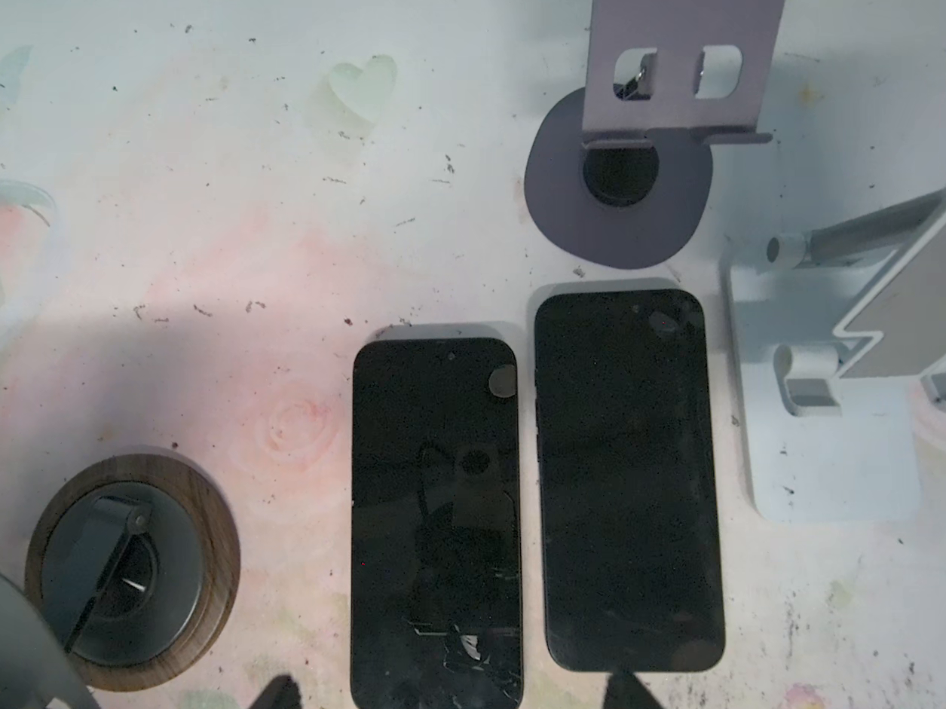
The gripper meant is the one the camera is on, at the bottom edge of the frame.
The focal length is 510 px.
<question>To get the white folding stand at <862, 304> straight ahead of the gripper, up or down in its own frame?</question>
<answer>Up</answer>
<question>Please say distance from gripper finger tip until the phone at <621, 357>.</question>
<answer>Roughly 0.17 m</answer>
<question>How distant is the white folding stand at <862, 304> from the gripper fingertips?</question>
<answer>Roughly 0.16 m</answer>
